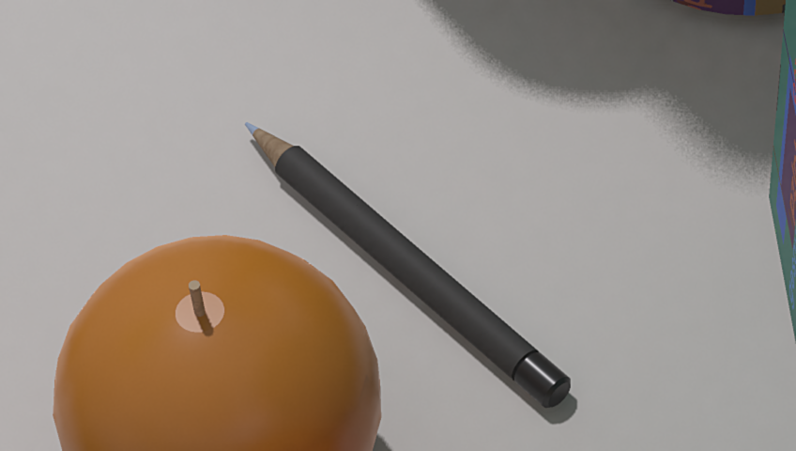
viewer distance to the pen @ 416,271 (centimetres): 65
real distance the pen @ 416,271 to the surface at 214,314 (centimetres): 9
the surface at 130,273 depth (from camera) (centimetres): 59
